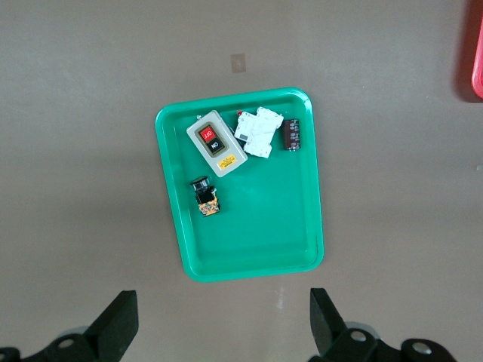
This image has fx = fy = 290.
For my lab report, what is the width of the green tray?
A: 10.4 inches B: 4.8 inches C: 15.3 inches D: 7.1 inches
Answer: A
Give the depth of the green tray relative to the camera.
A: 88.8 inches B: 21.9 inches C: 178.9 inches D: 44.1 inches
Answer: B
